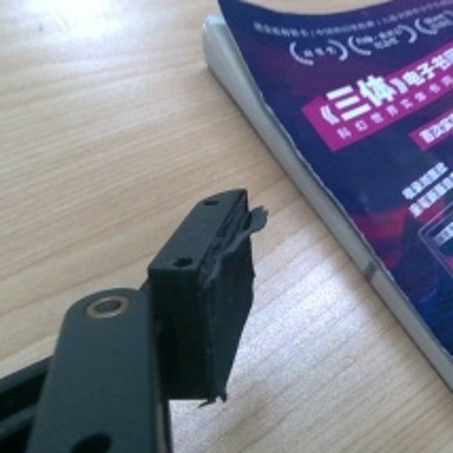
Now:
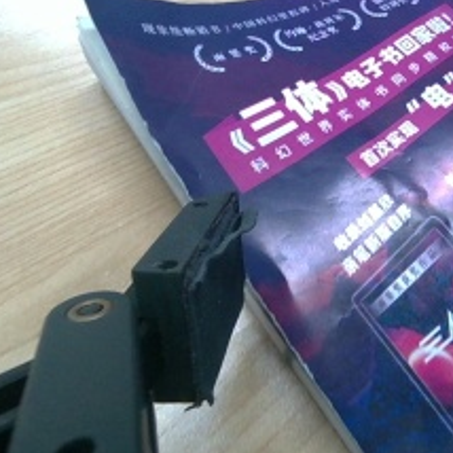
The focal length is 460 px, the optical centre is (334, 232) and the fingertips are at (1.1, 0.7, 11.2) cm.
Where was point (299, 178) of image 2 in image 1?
[373, 146]
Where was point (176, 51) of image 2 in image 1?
[277, 46]
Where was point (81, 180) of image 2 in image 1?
[197, 138]
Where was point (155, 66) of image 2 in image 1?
[264, 55]
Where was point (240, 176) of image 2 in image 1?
[330, 140]
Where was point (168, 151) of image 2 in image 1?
[278, 115]
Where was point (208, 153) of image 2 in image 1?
[305, 121]
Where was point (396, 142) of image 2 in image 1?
[447, 126]
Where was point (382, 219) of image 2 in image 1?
[438, 179]
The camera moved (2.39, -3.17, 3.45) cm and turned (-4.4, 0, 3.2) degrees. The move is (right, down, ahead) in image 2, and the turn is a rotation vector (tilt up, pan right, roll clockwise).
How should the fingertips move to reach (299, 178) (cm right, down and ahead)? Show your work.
Same point in image 1: (373, 146)
Lens distortion: small
With the camera's turn undone = (373, 146) rotated by (4.4, 0, -3.2) degrees = (368, 107)
Parallax in y = 107 - 178 = -71 px
Pixels from centre = 107 - 232 = -125 px
Depth = (focal length · move down - pixels from centre · move ahead) / parallax = (460 · (-3.17) - (-125) · 3.45) / (-71) = (-1458.2 - (-431.25)) / (-71) = -1026.95 / (-71) = 14.5 cm
Right of the camera = (x - centre x) · depth / focal length = (299 - 334) · 14.5 / 460 = -1.1 cm
Down from the camera = (y - centre y) · depth / focal length = (178 - 232) · 14.5 / 460 = -1.7 cm
Offset = (right, down, depth) - fingertips = (-1.1, -1.7, 14.5) - (1.1, 0.7, 11.2) = (-2.2, -2.4, 3.3) cm
Between the fingers? no
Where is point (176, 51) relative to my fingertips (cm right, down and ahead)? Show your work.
Same point in image 1: (277, 46)
Lens distortion: small
With the camera's turn undone = (277, 46) rotated by (4.4, 0, -3.2) degrees = (263, 7)
Parallax in x = 263 - 176 = 87 px
Pixels from centre = 263 - 334 = -71 px
Depth = (focal length · move right - pixels from centre · move ahead) / parallax = (460 · 2.39 - (-71) · 3.45) / 87 = (1099.4 - (-244.95)) / 87 = 1344.35 / 87 = 15.5 cm
Right of the camera = (x - centre x) · depth / focal length = (176 - 334) · 15.5 / 460 = -5.3 cm
Down from the camera = (y - centre y) · depth / focal length = (51 - 232) · 15.5 / 460 = -6.1 cm
Offset = (right, down, depth) - fingertips = (-5.3, -6.1, 15.5) - (1.1, 0.7, 11.2) = (-6.4, -6.8, 4.3) cm
Between the fingers? no
